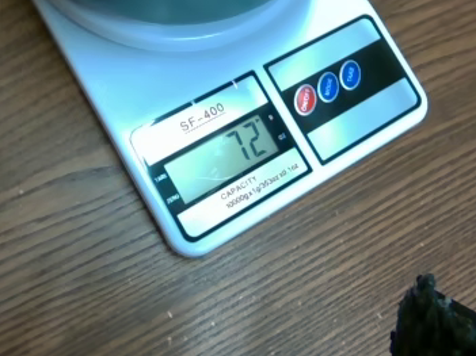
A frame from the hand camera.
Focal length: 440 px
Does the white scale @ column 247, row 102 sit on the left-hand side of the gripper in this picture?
No.
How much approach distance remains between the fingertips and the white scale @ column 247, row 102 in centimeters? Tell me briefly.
Approx. 12 cm.
